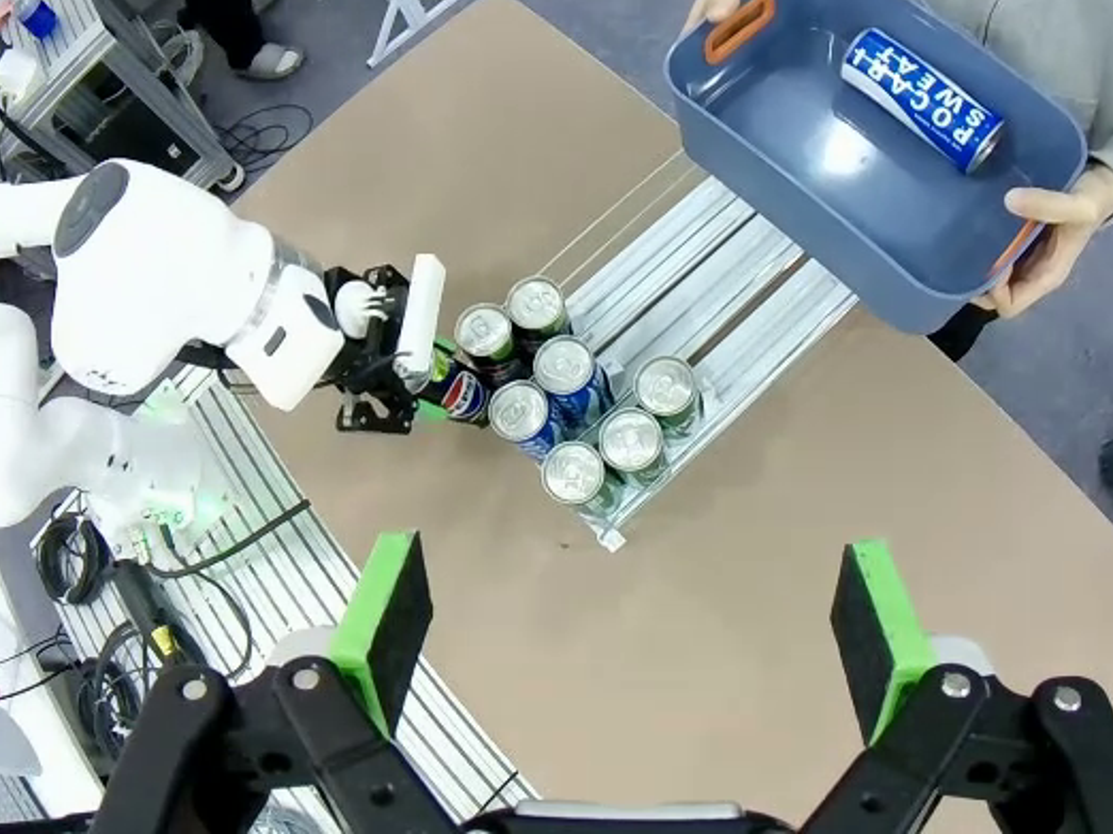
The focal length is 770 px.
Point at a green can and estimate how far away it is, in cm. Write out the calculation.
Pixel: (632, 438)
Endpoints: (613, 468), (658, 423)
Size in pixels = sqrt((658 - 613)^2 + (468 - 423)^2) = 64 px
Actual size: about 5.1 cm
Depth = focal length * actual size / size in pixels = 770 * 5.1 / 64 = 61.4 cm
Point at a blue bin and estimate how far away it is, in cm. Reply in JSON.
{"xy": [915, 235], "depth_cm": 59.0}
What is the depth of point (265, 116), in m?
2.091
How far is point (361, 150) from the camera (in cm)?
92.1
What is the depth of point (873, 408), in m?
0.735
